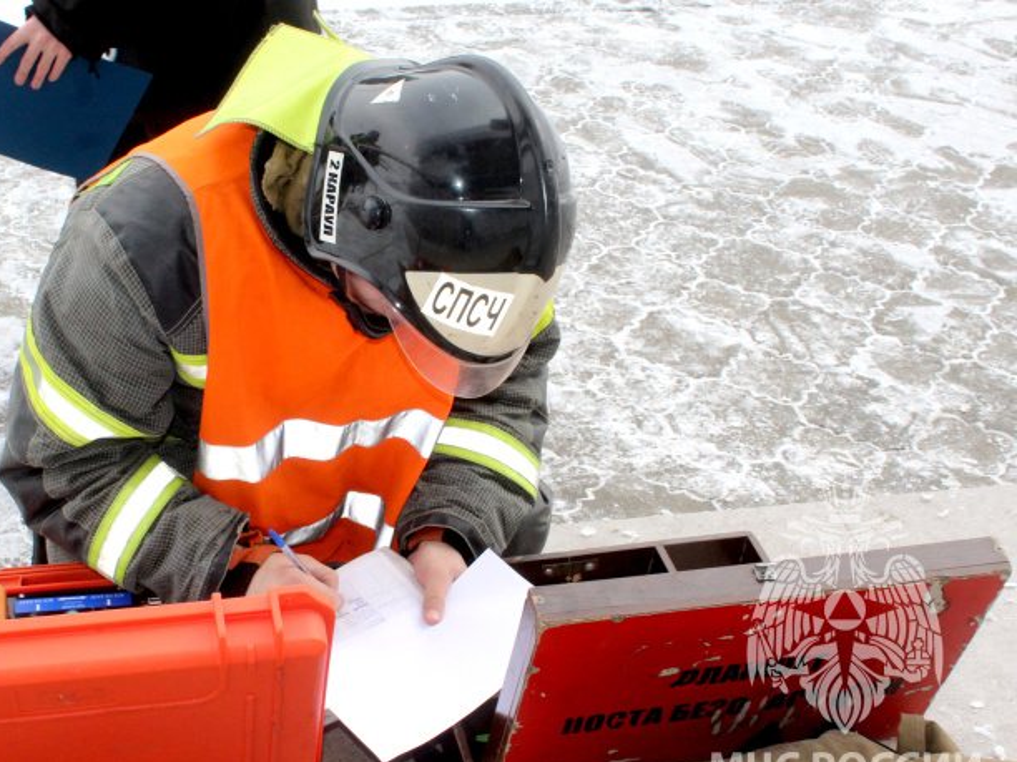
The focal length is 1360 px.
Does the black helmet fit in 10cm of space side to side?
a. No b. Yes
a.
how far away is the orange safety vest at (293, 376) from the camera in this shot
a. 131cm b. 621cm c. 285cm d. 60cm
a.
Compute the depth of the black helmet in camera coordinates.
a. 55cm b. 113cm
b.
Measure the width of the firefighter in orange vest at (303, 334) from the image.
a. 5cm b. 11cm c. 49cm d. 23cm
c.
